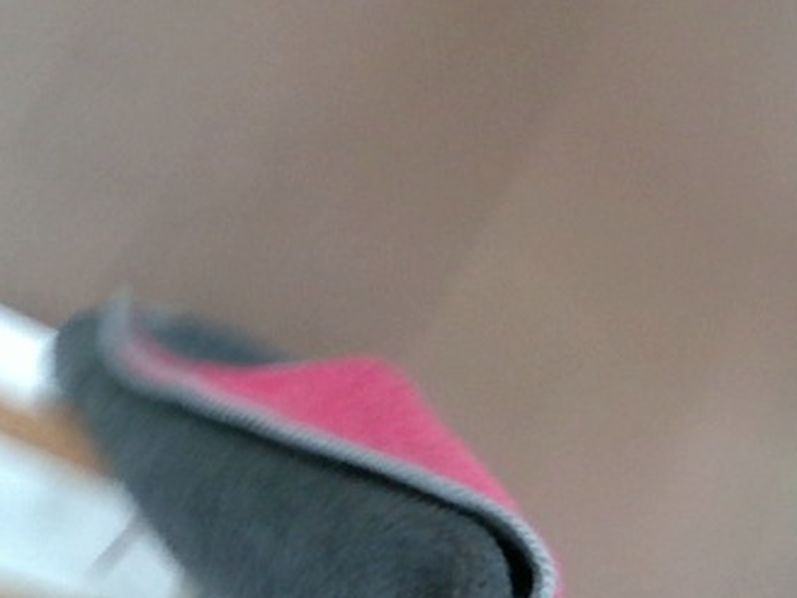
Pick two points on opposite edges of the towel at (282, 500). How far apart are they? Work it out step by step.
Real size ≈ 6.7 cm
Endpoints: (185, 575), (419, 398)
Size in the image = √((419 − 185)² + (575 − 398)²) = 293 px
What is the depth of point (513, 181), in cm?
45.0
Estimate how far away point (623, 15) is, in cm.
49.0
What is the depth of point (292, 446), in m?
0.205
